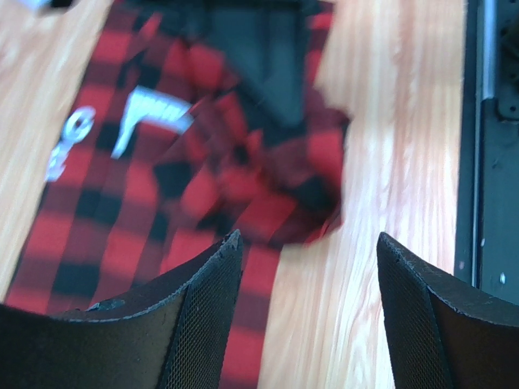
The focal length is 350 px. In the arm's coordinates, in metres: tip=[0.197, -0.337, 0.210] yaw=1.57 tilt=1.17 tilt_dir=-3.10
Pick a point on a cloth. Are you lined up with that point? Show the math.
Cloth: pixel (179, 169)
Going straight down, the gripper lands at: (326, 276)
Offset right in the picture ~ -0.155 m
Offset up in the picture ~ 0.108 m
Picture right, in the arm's axes = (cos(yaw), sin(yaw)) = (cos(1.57), sin(1.57)) = (0.001, 1.000)
Picture up, in the arm's axes = (-sin(yaw), cos(yaw)) = (-1.000, 0.001)
Move = offset right * picture right + offset up * picture up = -0.155 * (0.001, 1.000) + 0.108 * (-1.000, 0.001) = (-0.108, -0.155) m
Target = tip + move = (0.197, -0.337) + (-0.108, -0.155) = (0.089, -0.492) m
Length of the move = sqrt((-0.108)**2 + (-0.155)**2) = 0.189 m
Lined up (within 0.02 m)? 0.189 >= 0.02, so no
